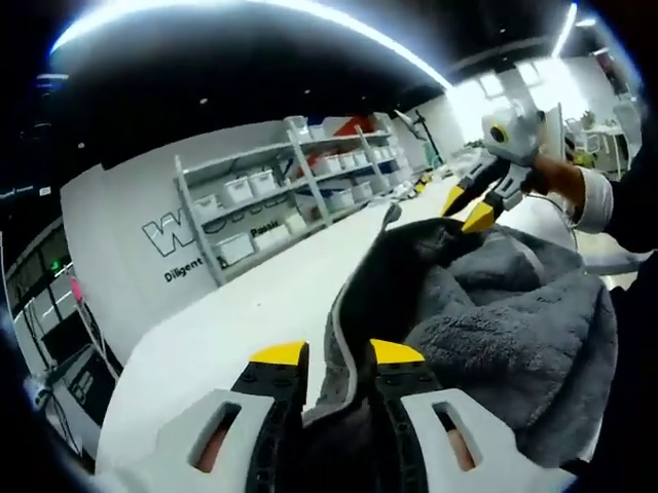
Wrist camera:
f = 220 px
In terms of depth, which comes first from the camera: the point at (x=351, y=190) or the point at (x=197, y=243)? The point at (x=197, y=243).
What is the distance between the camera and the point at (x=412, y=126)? 1.78 m.
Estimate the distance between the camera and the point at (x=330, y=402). 0.13 m.
